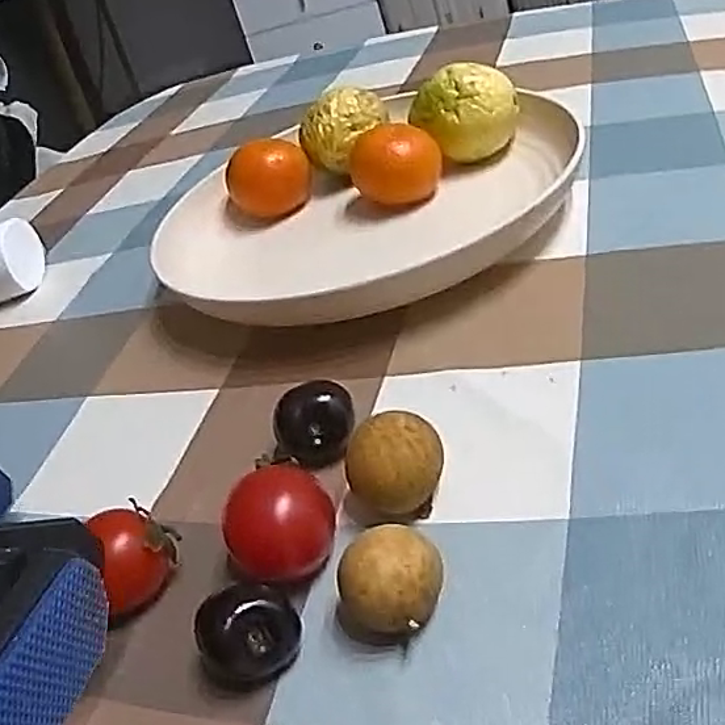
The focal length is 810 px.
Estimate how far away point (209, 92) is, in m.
0.672
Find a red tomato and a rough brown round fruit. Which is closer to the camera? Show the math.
Red tomato: at (279, 514), depth ≈ 19.5 cm
Rough brown round fruit: at (388, 579), depth ≈ 17.5 cm
Comparison: 17.5 < 19.5
Answer: rough brown round fruit
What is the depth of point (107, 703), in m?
0.185
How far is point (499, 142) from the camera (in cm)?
36.9
